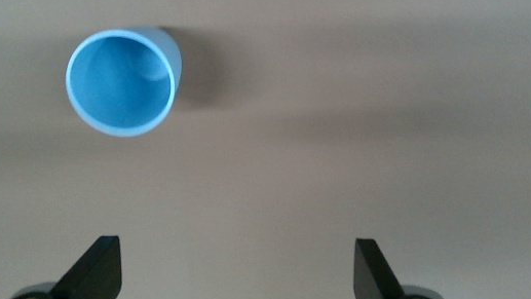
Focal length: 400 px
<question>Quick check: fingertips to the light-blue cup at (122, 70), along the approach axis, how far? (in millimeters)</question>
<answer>Looks like 220 mm.</answer>
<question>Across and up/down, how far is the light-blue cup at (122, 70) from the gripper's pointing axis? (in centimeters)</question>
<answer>Shift 12.3 cm left and 6.5 cm up.</answer>
